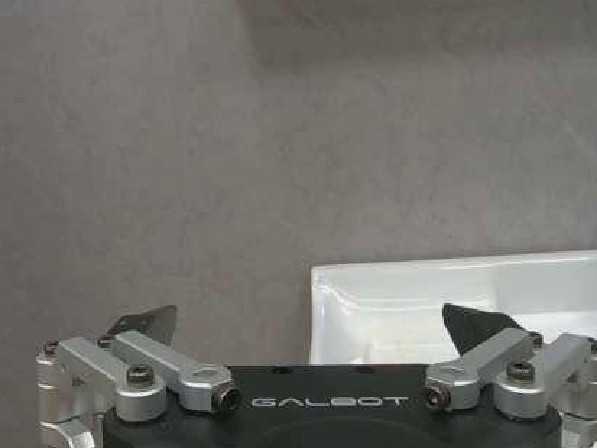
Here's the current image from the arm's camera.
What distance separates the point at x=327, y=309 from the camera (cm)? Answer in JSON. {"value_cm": 65.9}
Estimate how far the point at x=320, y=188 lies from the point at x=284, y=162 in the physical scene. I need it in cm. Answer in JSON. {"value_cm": 5.4}
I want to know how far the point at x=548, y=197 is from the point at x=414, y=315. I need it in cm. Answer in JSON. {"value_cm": 21.5}
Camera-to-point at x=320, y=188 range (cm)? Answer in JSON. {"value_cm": 68.9}
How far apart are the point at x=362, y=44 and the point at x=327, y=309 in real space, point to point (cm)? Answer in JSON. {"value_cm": 30.7}
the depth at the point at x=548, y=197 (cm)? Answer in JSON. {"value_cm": 68.3}
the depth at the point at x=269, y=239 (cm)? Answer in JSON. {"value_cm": 70.8}
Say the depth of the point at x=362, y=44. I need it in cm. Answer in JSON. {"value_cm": 64.0}
